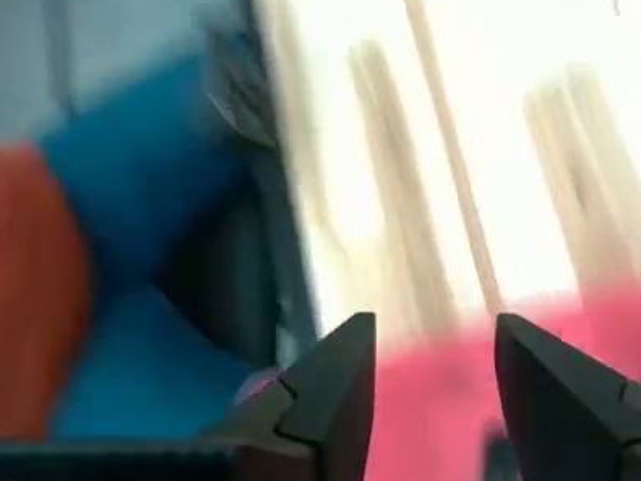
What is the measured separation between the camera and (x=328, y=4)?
268mm

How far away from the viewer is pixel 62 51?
1324 mm

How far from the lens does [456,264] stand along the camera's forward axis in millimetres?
219

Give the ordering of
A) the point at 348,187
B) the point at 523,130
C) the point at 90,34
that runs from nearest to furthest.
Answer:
the point at 523,130, the point at 348,187, the point at 90,34

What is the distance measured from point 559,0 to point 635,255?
0.107m

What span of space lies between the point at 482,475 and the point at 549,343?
5.84 inches

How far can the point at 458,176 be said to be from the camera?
22.1 centimetres

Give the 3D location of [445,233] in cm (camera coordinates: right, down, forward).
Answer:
(5.4, -0.3, 22.3)

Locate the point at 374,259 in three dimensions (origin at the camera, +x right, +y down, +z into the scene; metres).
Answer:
(0.025, 0.009, 0.243)

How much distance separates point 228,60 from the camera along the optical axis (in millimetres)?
303

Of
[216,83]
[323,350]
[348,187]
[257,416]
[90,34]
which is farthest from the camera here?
[90,34]

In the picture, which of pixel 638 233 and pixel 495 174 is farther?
pixel 495 174

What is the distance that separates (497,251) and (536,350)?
13.4 centimetres

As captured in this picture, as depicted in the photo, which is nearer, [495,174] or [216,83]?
[495,174]

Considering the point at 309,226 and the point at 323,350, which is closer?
the point at 323,350

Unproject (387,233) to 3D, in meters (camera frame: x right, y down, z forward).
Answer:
(0.031, -0.003, 0.240)

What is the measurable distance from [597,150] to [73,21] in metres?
1.392

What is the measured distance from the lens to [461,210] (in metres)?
0.220

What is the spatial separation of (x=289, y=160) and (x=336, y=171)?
31 mm

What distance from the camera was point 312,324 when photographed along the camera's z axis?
0.855 feet

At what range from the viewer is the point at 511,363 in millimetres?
89

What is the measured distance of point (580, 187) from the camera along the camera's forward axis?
0.192m
